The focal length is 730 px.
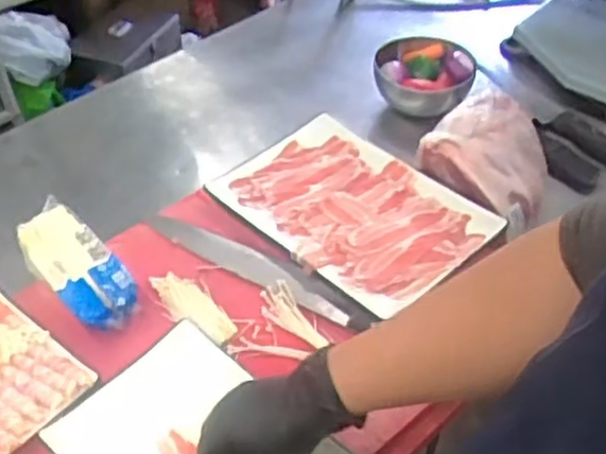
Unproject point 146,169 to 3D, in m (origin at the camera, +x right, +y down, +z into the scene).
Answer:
(-0.215, -0.080, 1.003)

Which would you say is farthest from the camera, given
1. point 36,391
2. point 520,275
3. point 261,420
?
point 36,391

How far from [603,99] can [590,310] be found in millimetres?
777

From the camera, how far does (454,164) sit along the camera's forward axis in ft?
2.879

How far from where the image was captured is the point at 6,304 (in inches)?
29.19

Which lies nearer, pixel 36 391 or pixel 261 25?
pixel 36 391

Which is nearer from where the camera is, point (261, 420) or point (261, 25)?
point (261, 420)

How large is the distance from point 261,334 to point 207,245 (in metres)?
0.137

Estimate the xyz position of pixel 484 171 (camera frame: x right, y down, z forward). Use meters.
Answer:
(0.215, -0.066, 0.881)

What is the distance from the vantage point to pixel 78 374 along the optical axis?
2.207ft

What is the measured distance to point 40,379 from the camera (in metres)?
0.675

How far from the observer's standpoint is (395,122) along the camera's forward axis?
1096 mm

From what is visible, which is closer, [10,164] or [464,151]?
[464,151]

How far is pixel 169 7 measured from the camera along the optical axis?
108.44 inches

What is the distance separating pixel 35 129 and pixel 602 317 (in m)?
0.938

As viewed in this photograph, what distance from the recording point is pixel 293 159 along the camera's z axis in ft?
3.027

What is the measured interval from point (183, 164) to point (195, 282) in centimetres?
26.7

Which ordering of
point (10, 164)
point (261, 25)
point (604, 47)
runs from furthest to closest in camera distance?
point (261, 25)
point (604, 47)
point (10, 164)

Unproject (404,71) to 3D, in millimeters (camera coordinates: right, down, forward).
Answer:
(147, -225, 1070)

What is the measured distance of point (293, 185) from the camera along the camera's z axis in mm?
890

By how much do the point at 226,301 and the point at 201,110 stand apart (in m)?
0.424

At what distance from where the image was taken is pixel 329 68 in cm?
118.2

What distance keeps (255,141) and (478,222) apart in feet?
1.224
